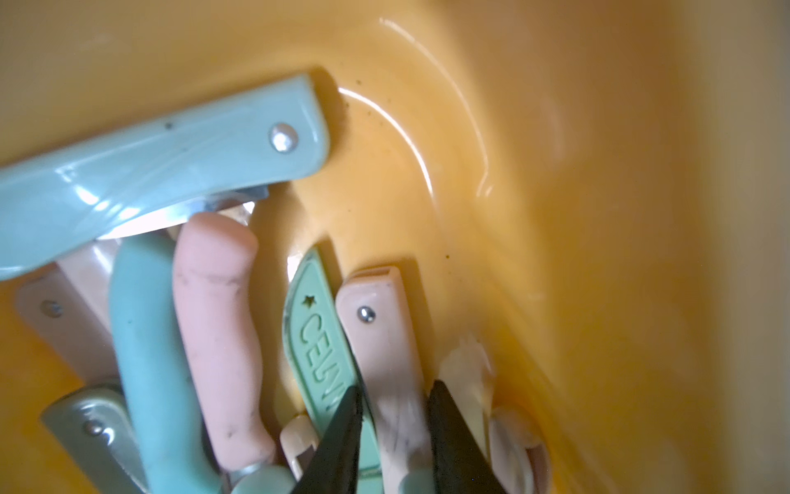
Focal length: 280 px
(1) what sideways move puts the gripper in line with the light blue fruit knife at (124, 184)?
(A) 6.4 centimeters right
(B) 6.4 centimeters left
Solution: B
